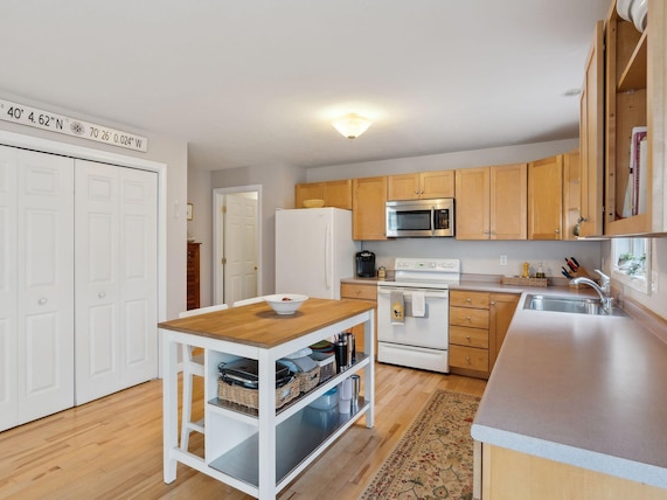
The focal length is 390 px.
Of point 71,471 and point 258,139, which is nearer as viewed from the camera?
point 71,471

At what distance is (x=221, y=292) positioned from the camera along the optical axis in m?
5.44

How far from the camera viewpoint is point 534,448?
824 millimetres

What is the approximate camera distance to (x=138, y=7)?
1.68 m

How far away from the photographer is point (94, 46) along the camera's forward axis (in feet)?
6.55

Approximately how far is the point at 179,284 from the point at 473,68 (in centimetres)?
314

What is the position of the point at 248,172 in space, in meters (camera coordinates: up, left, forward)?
(1.02, 1.13, 5.11)

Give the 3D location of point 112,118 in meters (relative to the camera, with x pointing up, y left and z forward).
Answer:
(1.07, 1.81, 3.14)

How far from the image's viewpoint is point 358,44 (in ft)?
6.68

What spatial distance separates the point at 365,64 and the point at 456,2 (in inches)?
26.3

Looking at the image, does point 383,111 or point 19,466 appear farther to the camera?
point 383,111

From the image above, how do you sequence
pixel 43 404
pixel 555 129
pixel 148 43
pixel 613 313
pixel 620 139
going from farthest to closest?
pixel 555 129 > pixel 43 404 > pixel 613 313 > pixel 148 43 > pixel 620 139

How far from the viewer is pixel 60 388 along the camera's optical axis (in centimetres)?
292

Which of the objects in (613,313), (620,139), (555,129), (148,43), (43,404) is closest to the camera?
(620,139)

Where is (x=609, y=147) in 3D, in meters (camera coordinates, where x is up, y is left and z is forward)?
(0.33, -0.90, 1.30)

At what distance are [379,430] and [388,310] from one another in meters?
1.56

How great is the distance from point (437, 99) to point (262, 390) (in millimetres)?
2275

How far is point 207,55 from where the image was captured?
83.4 inches

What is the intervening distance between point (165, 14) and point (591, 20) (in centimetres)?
195

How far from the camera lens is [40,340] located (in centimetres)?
280

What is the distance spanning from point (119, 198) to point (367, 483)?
290cm

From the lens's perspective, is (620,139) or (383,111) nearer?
(620,139)

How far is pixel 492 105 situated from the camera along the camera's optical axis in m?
2.94
